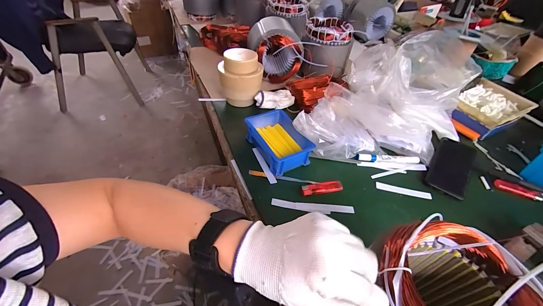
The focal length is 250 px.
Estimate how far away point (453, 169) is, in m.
0.550
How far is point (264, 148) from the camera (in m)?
0.517
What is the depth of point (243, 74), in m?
0.602
